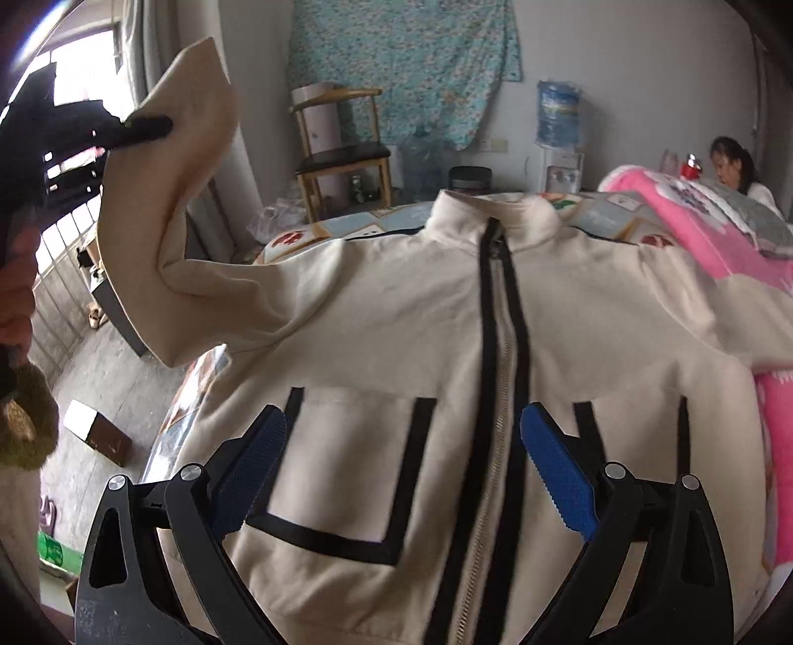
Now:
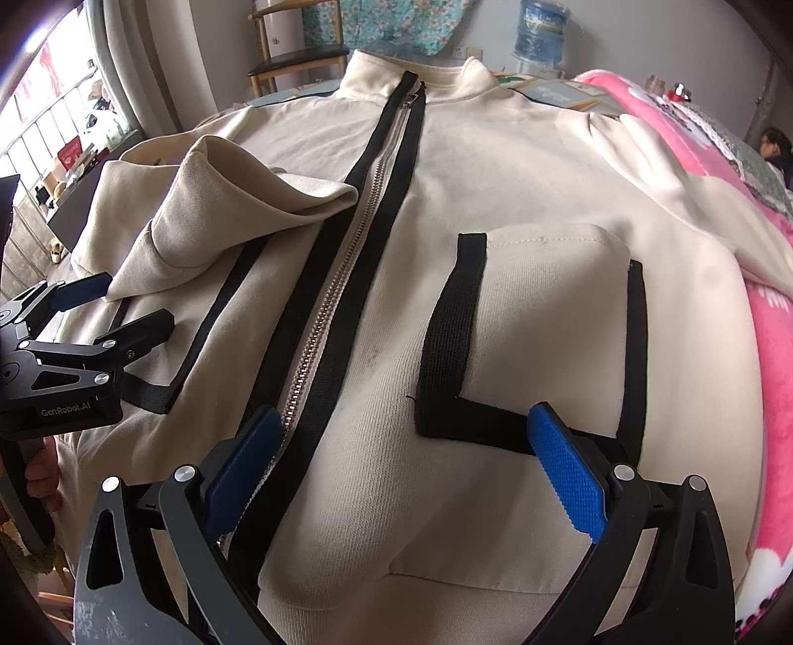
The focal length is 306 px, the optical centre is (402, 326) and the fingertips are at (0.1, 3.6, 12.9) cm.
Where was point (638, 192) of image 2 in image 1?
[683, 331]
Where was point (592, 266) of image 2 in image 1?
[659, 418]
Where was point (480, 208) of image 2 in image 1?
[582, 375]
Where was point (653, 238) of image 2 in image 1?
[695, 373]
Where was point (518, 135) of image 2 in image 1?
[590, 283]
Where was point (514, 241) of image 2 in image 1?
[611, 407]
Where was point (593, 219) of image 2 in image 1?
[657, 372]
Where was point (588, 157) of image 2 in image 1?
[644, 298]
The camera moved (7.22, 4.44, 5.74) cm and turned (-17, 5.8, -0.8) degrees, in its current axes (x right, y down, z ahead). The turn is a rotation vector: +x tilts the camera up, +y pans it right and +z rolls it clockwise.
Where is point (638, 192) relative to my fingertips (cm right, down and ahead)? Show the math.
In image 1: (683, 331)
Lens distortion: too large to triangulate
Depth by eye: about 17.0 cm
Right of the camera: about 18.6 cm
Down from the camera: about -10.5 cm
Offset = (right, down, depth) - fingertips = (18.6, -10.5, 17.0) - (0.1, 3.6, 12.9) = (18.5, -14.1, 4.1) cm
Between the fingers? no
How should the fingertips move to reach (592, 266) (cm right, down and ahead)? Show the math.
In image 1: (659, 418)
Lens distortion: too large to triangulate
Depth by eye: about 12.7 cm
Right of the camera: about 9.3 cm
Down from the camera: about -2.9 cm
Offset = (right, down, depth) - fingertips = (9.3, -2.9, 12.7) - (0.1, 3.6, 12.9) = (9.2, -6.5, -0.2) cm
Between the fingers? no
